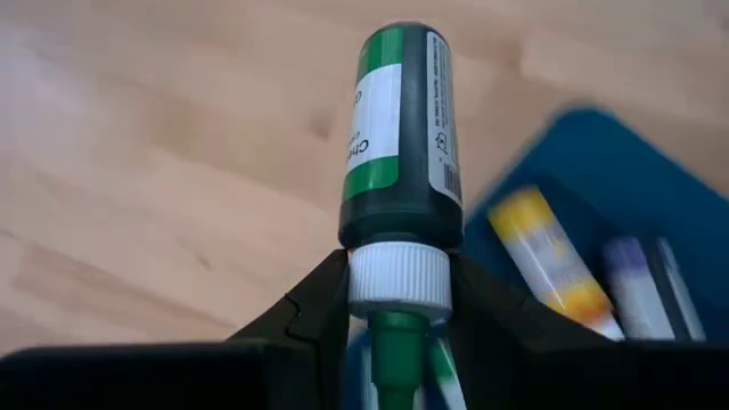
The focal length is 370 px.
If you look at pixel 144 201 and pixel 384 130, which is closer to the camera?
pixel 384 130

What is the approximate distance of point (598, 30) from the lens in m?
0.271

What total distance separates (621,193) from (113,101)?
0.367 metres

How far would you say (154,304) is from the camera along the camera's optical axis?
0.254 meters

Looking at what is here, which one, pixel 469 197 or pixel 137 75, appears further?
pixel 137 75

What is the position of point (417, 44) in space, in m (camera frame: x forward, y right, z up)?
(0.122, 0.018, 0.053)

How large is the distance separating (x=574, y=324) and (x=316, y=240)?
0.203 meters

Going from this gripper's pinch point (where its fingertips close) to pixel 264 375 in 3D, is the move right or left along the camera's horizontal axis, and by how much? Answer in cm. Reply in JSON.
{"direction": "left", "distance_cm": 2.0}

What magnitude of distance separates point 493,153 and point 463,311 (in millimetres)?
197

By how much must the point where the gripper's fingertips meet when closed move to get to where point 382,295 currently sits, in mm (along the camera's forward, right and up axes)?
(-25, -6, -3)

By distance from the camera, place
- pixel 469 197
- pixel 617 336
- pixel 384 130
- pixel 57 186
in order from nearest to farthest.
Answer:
pixel 384 130 < pixel 617 336 < pixel 469 197 < pixel 57 186

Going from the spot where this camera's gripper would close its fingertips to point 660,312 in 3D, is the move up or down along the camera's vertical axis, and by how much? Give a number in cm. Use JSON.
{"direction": "down", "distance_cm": 4.1}

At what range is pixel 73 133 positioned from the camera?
0.943 feet

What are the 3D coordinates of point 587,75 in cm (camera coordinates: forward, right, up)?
(26.5, 16.2, 9.2)

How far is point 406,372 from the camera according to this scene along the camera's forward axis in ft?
0.272

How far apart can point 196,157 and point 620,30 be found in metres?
0.328

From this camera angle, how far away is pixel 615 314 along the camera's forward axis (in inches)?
8.61

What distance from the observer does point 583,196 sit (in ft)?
0.805

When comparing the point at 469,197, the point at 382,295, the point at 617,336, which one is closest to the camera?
the point at 382,295

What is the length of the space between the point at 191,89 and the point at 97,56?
9.1cm

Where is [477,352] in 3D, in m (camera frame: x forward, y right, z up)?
(0.076, 0.024, -0.031)

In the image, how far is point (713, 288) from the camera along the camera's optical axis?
0.710 ft

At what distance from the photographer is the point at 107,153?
0.924 feet

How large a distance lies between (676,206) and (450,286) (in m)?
0.181

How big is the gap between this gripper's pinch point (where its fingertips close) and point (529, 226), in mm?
135

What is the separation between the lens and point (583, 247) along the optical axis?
24.0 centimetres

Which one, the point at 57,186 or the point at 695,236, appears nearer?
the point at 695,236
